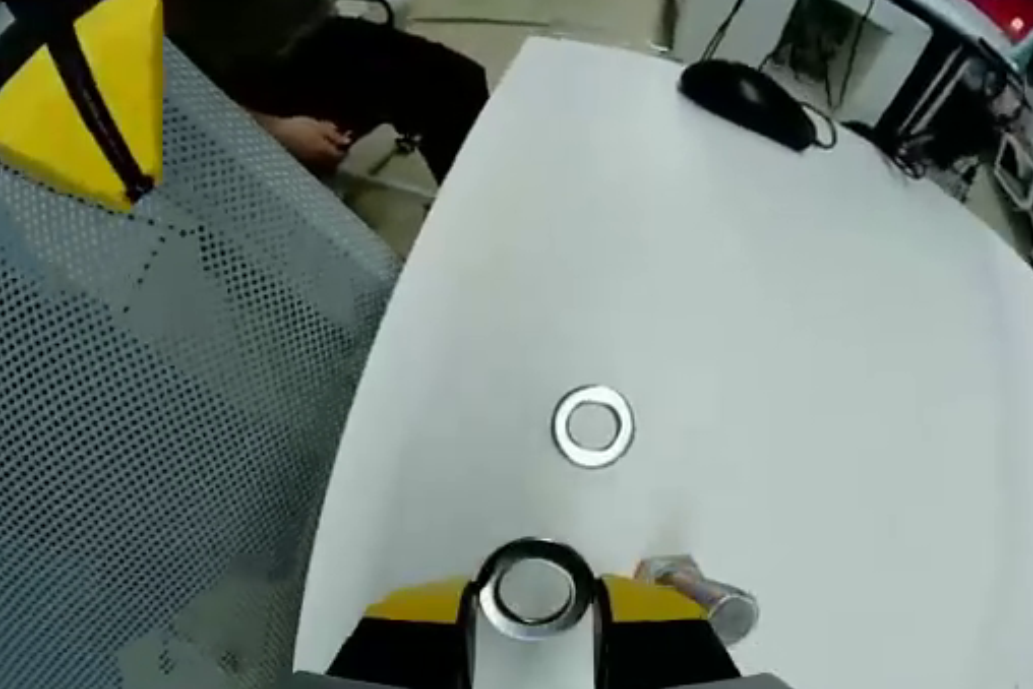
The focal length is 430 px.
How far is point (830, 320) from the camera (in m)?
0.201
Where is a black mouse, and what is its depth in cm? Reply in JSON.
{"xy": [747, 100], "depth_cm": 23.1}
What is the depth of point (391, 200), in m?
1.297
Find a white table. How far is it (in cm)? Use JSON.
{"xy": [814, 311], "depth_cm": 20.2}
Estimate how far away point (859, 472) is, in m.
0.176
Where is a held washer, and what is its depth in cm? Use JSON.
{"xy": [531, 586], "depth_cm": 17.0}
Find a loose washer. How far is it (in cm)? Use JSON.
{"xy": [594, 423], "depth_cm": 18.9}
